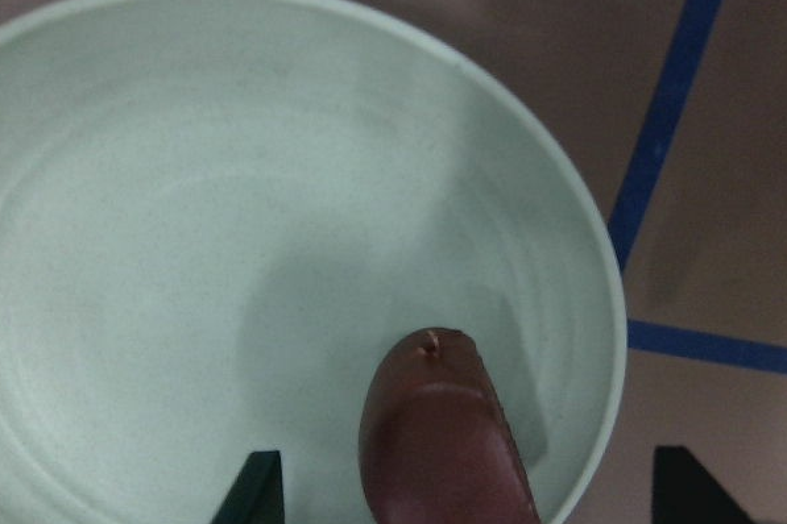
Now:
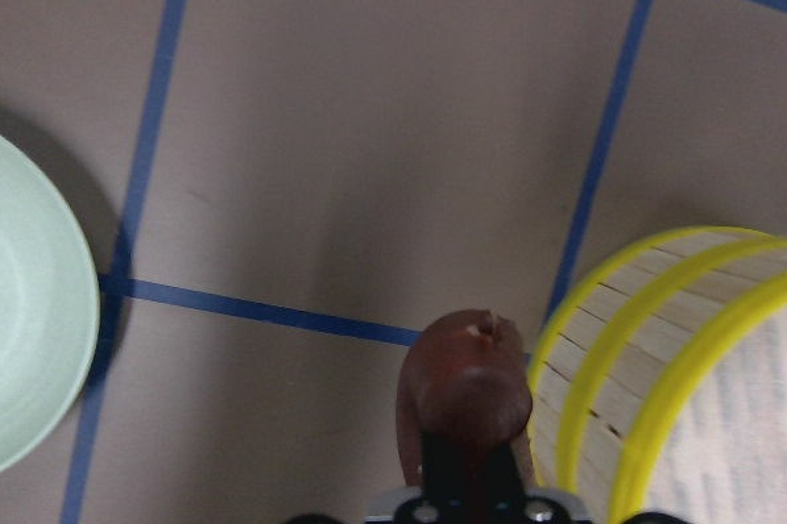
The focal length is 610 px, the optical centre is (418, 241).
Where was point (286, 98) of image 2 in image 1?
out of view
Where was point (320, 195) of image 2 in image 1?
out of view
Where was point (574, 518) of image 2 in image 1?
on the gripper
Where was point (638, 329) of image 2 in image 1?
out of view
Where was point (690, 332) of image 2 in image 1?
out of view
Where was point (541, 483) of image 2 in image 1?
out of view
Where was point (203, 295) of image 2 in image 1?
[723, 343]
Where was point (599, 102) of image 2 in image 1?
out of view
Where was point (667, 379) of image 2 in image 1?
out of view
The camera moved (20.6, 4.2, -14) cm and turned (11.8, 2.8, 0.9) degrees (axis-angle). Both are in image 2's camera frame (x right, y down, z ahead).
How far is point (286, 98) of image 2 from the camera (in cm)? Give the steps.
Same point in image 1: out of view, so can't triangulate
Estimated depth ≈ 32.4 cm
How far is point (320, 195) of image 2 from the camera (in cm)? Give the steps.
Same point in image 1: out of view, so can't triangulate
Estimated depth ≈ 33.4 cm
